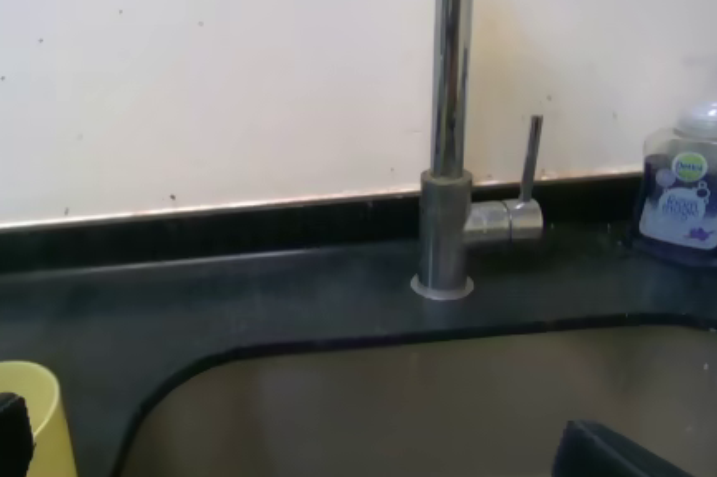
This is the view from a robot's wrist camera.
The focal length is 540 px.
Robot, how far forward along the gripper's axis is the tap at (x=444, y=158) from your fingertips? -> Approx. 29.8 cm
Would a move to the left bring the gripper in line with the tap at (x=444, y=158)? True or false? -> False
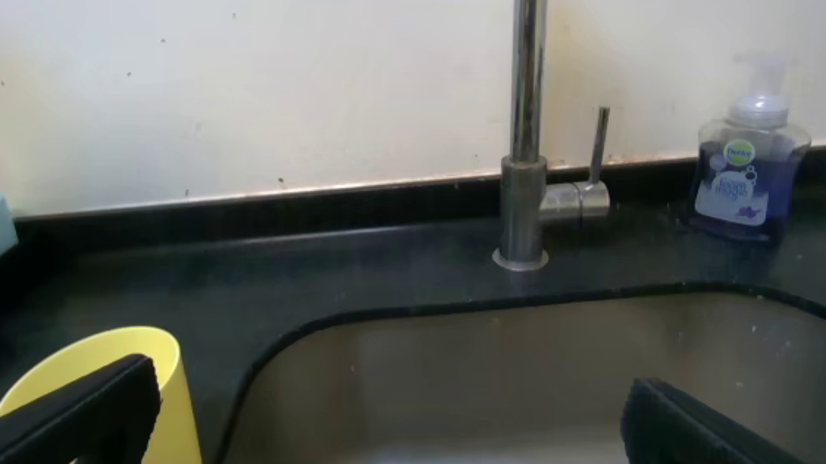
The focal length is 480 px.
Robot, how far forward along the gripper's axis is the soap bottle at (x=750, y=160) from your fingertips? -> Approx. 32.1 cm
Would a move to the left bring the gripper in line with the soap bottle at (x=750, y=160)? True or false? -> False
